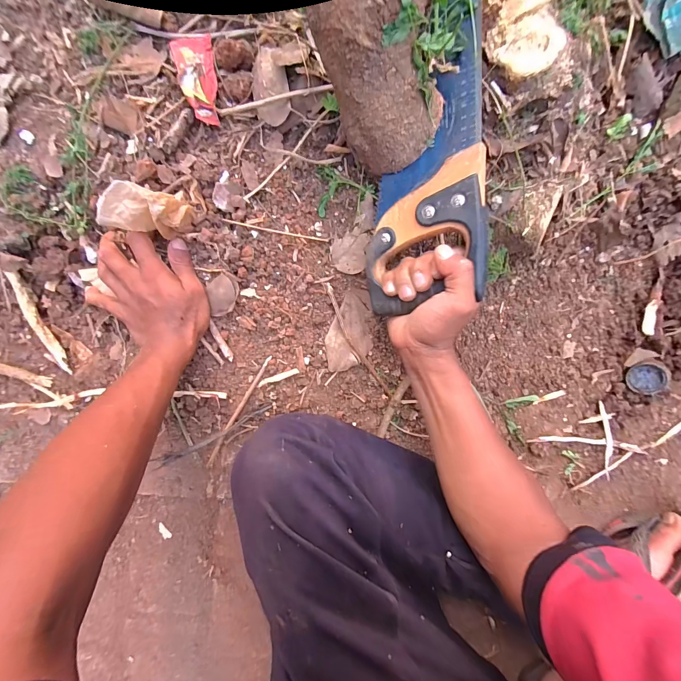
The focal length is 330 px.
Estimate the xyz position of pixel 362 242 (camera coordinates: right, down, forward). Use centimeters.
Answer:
(2.4, -10.6, 35.6)

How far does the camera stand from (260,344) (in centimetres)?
38.4

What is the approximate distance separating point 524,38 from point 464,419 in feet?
1.156

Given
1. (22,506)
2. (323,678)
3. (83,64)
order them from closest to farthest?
(22,506) < (323,678) < (83,64)

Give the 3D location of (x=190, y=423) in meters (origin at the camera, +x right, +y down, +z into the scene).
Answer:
(-0.181, 0.100, 0.396)

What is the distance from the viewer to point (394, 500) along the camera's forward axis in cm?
32.4

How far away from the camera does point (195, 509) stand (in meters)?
0.412

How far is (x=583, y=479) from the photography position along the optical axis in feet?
1.344

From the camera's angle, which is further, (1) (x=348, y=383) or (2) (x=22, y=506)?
(1) (x=348, y=383)

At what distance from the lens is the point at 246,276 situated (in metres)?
0.371

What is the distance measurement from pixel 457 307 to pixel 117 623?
569mm

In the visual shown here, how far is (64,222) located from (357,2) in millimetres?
372

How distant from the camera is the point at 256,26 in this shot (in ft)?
1.092

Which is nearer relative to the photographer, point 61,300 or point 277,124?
point 277,124

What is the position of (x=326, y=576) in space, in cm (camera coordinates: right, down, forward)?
(-1.2, 21.0, 29.2)

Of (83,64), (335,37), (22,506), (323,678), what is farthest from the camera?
(83,64)

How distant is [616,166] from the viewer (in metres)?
0.355

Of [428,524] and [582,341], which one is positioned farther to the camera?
[582,341]

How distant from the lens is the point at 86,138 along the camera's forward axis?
1.154ft

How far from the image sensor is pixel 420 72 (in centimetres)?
25.3

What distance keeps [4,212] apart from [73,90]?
0.155 metres

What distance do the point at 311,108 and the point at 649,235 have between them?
0.401 metres

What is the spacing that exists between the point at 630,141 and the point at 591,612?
448 mm
